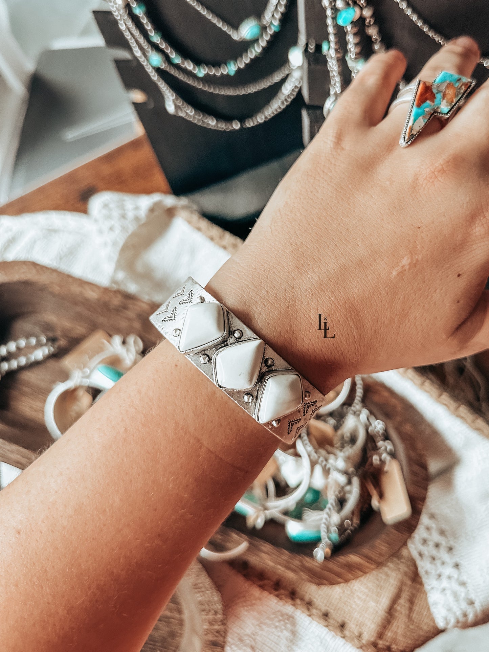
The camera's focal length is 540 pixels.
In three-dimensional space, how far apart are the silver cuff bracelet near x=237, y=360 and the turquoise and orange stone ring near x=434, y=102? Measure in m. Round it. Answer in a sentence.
That's roughly 0.11 m.
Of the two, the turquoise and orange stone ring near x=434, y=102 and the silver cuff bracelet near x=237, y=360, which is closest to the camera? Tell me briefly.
Closer: the silver cuff bracelet
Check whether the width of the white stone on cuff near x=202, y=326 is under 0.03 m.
Yes
